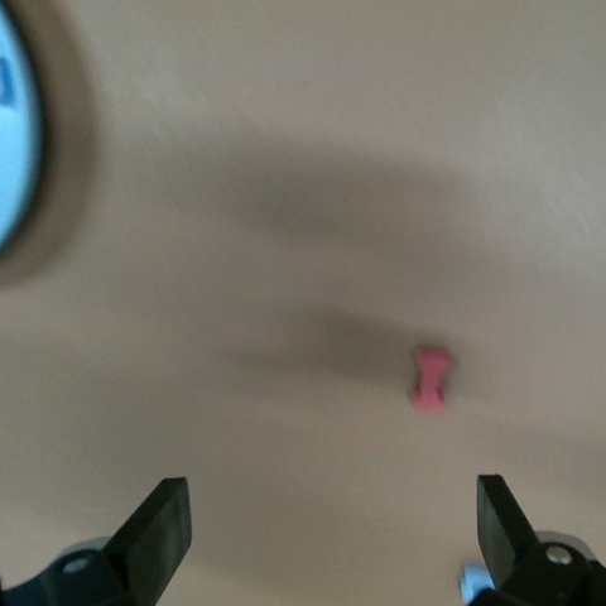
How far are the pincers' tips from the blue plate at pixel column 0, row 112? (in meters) 0.268 m
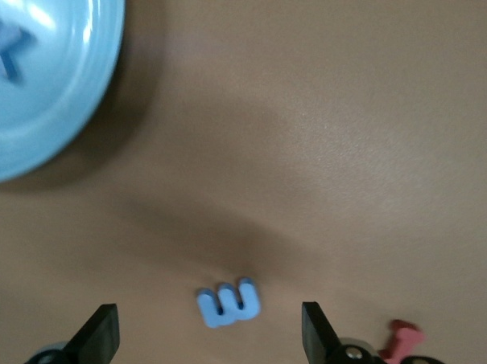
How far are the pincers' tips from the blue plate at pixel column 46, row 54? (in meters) 0.167 m
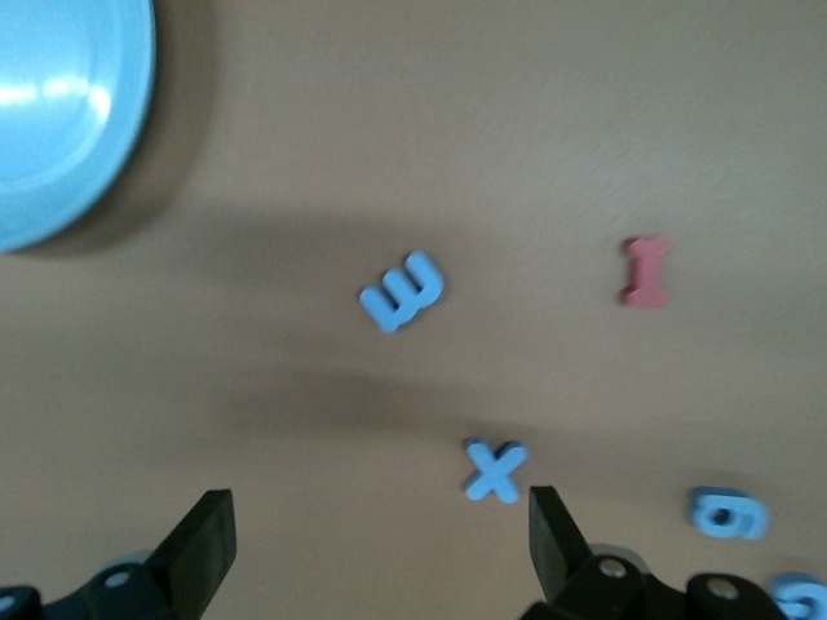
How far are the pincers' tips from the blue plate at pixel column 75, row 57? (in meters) 0.232 m
